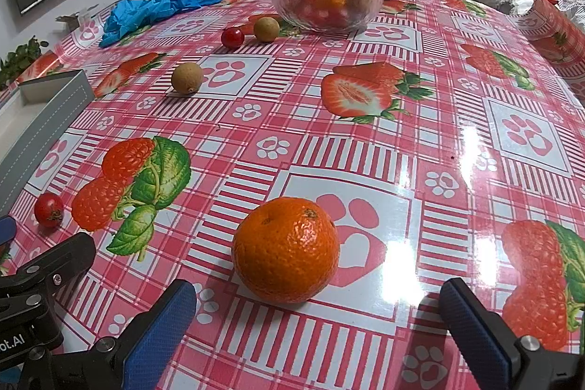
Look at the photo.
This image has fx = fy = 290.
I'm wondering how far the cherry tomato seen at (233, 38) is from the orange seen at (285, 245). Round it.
Roughly 23 centimeters

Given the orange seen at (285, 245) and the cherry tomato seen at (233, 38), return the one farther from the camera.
The cherry tomato

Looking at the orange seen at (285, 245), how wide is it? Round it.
Roughly 4 centimeters

